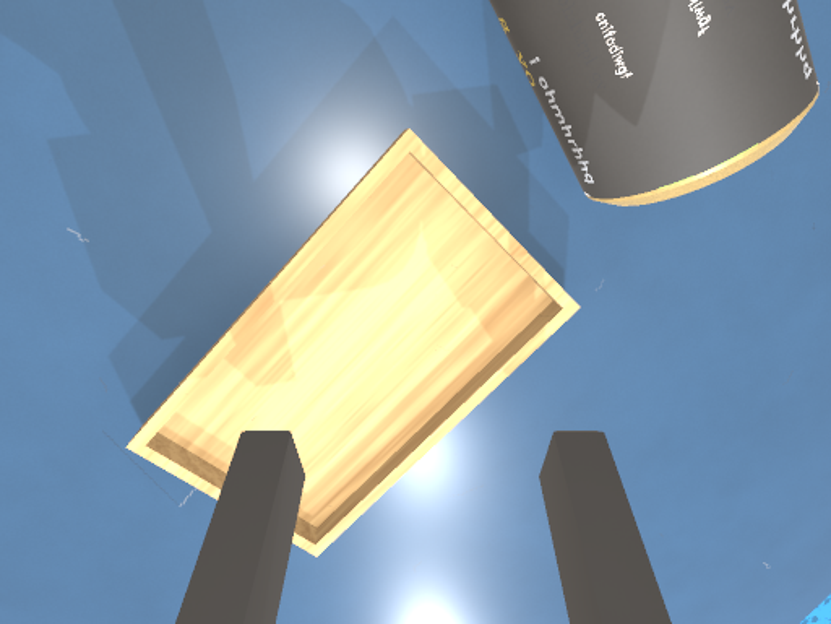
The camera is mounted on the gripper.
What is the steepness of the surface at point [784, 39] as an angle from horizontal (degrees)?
21
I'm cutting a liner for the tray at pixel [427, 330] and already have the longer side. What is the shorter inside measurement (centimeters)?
6.8
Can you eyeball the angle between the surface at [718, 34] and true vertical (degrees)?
83
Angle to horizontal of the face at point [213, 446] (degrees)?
0
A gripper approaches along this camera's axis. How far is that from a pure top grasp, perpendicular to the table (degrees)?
21
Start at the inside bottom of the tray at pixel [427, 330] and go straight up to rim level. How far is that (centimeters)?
0.8
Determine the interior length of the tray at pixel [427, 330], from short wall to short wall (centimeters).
12.1
